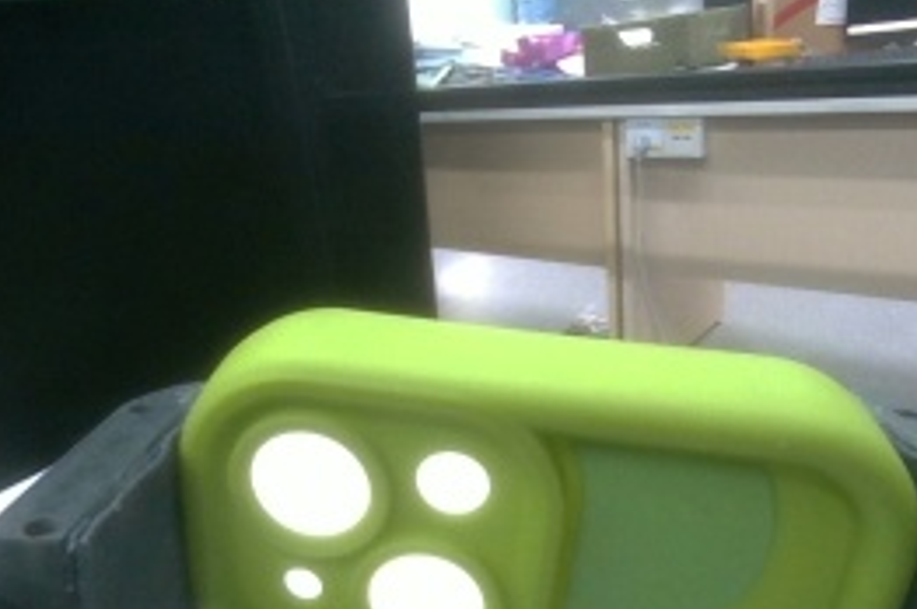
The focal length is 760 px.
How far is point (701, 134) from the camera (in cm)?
154.4
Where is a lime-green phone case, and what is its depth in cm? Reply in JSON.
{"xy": [558, 540], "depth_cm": 8.0}
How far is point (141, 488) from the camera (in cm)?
7.6
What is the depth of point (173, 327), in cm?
137.7
